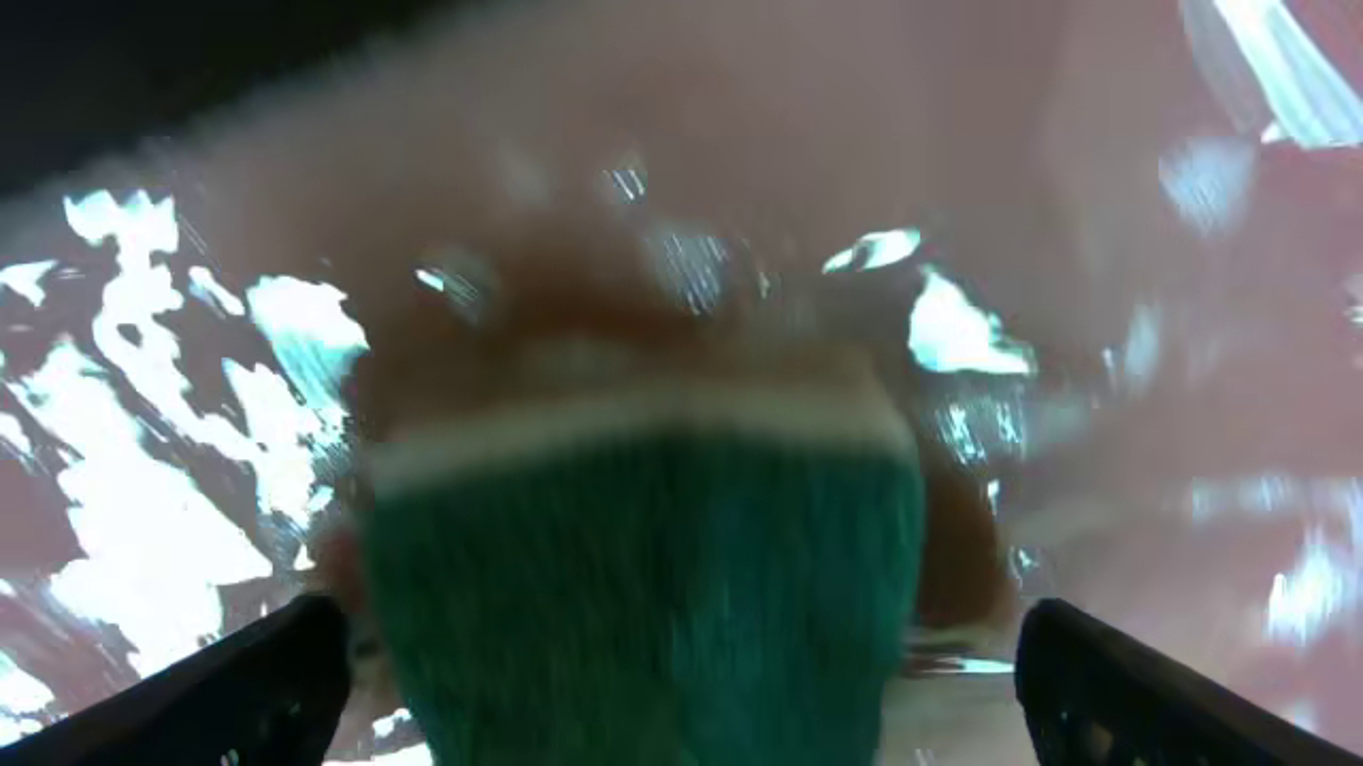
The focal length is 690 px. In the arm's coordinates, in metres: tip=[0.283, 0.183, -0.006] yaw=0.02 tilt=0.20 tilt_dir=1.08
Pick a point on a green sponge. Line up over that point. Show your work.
Green sponge: at (648, 575)
Where the gripper would land: (676, 628)
Error right in the image: about -0.005 m
Error up in the image: about 0.016 m
Image right, in the arm's axes = (cos(yaw), sin(yaw)) = (cos(0.02), sin(0.02)) = (1.000, 0.020)
Image up, in the arm's axes = (-sin(yaw), cos(yaw)) = (-0.020, 1.000)
Move = error right * image right + error up * image up = -0.005 * (1.000, 0.020) + 0.016 * (-0.020, 1.000) = (-0.005, 0.016) m
New position = tip + move = (0.283, 0.183) + (-0.005, 0.016) = (0.278, 0.199) m
Distance to move = sqrt((-0.005)^2 + 0.016^2) = 0.017 m
Lined up already (within 0.02 m)? 0.017 < 0.02, so yes
